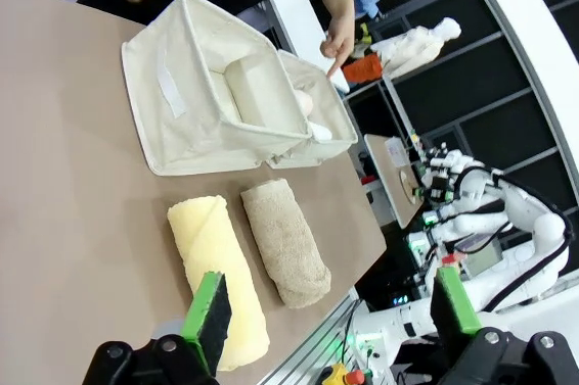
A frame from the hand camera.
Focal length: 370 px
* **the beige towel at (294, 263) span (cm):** 20.2
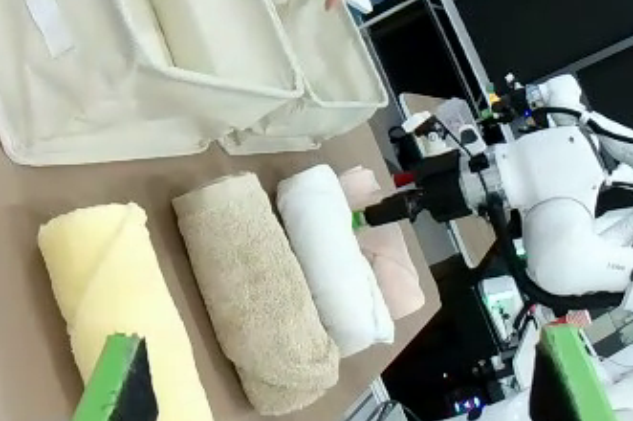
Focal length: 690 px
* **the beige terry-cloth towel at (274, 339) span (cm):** 20.4
